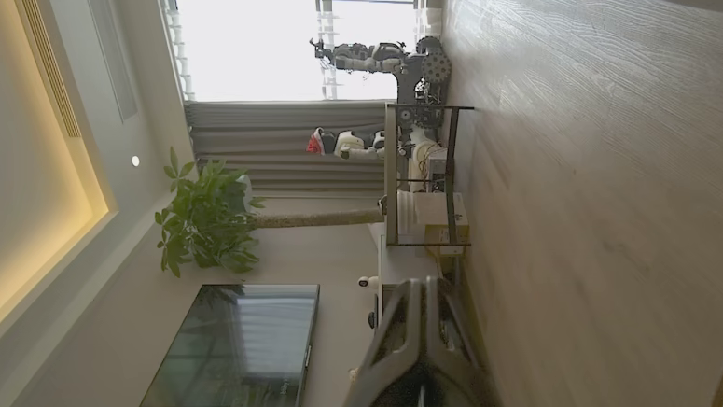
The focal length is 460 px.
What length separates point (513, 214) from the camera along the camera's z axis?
5.559 ft

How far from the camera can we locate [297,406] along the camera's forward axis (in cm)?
226.8

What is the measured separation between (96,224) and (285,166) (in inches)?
58.19

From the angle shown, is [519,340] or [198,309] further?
[198,309]

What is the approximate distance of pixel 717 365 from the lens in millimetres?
605

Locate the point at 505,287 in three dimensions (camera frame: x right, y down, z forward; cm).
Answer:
(58.8, 34.4, 182.8)

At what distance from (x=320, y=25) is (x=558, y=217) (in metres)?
3.23

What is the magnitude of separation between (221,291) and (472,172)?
72.29 inches

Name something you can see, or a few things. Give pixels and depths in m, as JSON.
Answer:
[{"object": "wall screen", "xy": [216, 378], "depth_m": 2.520}]

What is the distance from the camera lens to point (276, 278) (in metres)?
3.23

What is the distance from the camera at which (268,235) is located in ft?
12.17

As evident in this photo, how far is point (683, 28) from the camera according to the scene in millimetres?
682

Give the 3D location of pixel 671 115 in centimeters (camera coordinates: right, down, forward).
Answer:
(51.8, -14.9, 71.8)

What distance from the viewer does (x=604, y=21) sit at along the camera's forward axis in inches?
37.37

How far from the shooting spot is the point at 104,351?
9.373 ft

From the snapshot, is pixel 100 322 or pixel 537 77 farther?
pixel 100 322

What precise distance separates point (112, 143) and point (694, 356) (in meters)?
3.99

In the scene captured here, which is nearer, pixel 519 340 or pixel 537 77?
pixel 537 77
